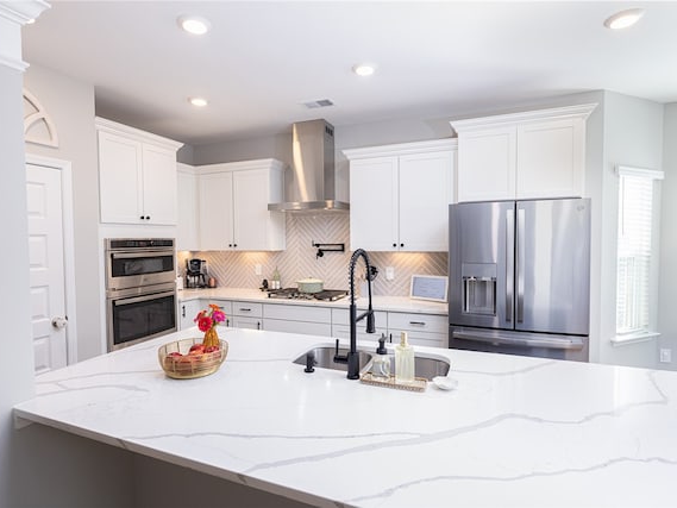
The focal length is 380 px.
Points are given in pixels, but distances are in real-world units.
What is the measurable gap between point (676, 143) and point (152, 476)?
15.1 ft

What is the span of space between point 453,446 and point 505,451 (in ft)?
0.41

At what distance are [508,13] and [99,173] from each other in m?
2.91

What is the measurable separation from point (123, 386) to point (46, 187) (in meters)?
1.81

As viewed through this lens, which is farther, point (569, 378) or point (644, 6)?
point (644, 6)

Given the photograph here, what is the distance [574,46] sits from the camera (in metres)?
2.45

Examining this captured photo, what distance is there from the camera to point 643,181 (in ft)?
11.2

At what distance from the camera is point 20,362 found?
1270mm

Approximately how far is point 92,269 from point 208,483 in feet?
6.52

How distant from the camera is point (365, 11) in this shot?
201cm

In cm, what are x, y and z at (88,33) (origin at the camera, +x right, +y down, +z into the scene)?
(-143, -126, 214)

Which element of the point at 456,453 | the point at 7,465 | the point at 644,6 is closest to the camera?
the point at 456,453

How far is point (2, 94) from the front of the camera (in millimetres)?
1207

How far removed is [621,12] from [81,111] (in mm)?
3437

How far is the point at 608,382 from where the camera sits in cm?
147

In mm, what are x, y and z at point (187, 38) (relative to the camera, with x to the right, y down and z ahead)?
(-890, -1265, 2222)

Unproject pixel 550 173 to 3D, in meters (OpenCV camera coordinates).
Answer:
(1.64, -0.63, 3.03)

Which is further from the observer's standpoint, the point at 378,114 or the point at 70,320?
the point at 378,114

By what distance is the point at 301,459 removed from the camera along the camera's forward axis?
3.12ft

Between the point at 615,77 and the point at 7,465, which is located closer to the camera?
the point at 7,465

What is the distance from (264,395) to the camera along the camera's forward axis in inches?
52.5

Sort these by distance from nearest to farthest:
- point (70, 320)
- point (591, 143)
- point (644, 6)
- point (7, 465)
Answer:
point (7, 465), point (644, 6), point (70, 320), point (591, 143)

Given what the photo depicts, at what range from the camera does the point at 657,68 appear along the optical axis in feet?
9.15
